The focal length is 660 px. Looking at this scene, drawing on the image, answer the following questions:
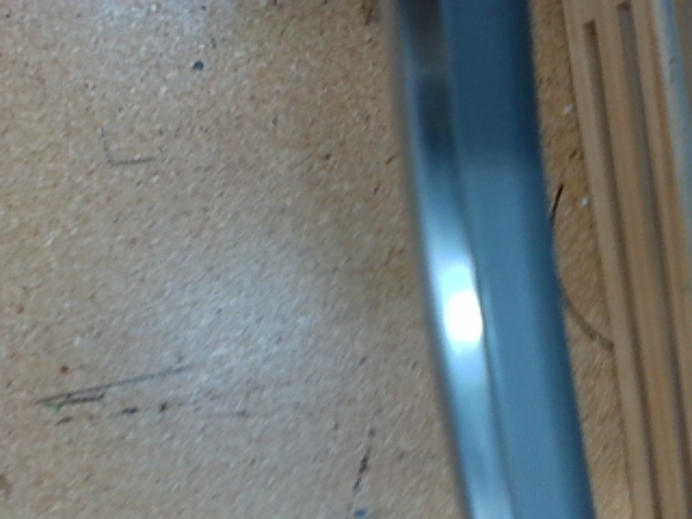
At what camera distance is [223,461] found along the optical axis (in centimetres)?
27.0

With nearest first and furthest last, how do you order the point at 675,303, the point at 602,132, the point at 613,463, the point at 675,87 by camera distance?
the point at 675,87, the point at 675,303, the point at 602,132, the point at 613,463

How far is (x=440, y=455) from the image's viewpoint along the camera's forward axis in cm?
28.2

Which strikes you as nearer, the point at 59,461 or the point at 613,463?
the point at 59,461

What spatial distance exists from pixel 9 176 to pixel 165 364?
0.091 meters

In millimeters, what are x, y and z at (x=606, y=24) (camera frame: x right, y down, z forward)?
(90, -84, 241)

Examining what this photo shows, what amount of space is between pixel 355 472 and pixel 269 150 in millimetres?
138

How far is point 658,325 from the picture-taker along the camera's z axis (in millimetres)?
250

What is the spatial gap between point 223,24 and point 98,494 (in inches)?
7.48

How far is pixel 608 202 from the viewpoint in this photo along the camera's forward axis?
0.875ft

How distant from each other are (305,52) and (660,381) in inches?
7.38

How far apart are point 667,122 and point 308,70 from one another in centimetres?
13.1

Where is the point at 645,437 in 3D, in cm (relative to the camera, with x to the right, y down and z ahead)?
(12.1, 7.6, 27.9)

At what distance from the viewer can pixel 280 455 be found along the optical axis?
0.273m

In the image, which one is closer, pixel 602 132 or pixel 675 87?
pixel 675 87

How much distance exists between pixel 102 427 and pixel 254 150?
0.406 ft

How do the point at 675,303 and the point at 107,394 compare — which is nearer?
the point at 675,303

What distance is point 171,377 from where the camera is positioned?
0.263m

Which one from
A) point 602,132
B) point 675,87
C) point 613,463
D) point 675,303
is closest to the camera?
point 675,87

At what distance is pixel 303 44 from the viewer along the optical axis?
259 mm

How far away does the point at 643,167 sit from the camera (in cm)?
23.9

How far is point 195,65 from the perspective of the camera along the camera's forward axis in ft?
0.832

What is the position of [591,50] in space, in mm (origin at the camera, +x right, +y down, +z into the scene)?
(90, -79, 255)
